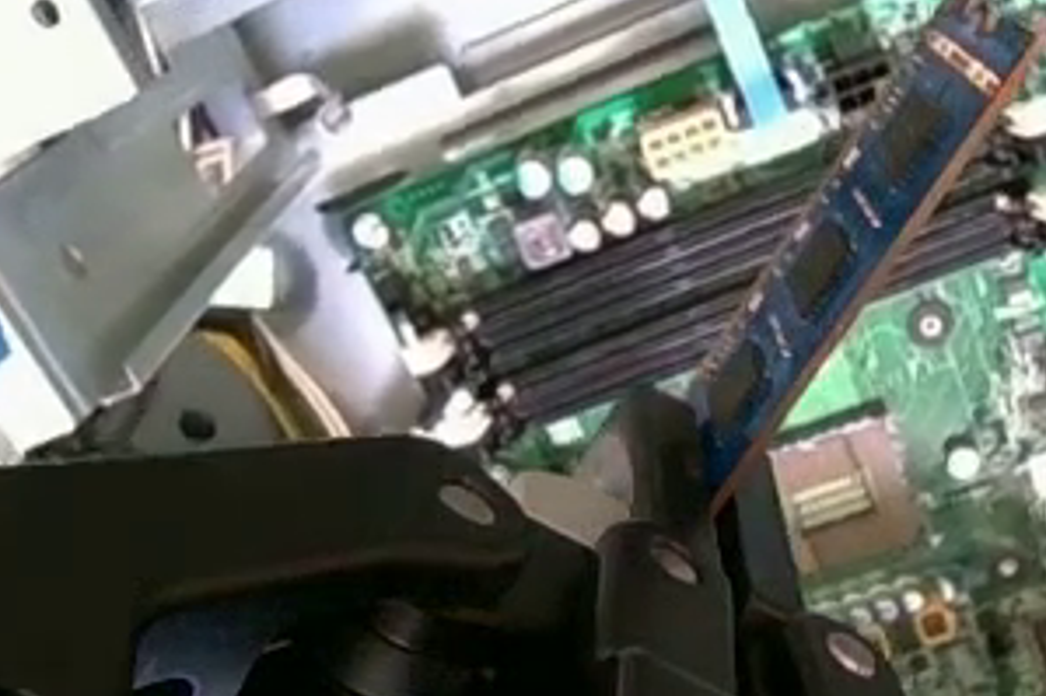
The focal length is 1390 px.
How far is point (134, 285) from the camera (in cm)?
23.0
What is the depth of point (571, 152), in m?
0.319
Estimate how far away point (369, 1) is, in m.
0.321
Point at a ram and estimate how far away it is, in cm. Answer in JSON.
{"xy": [876, 222], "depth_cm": 13.5}
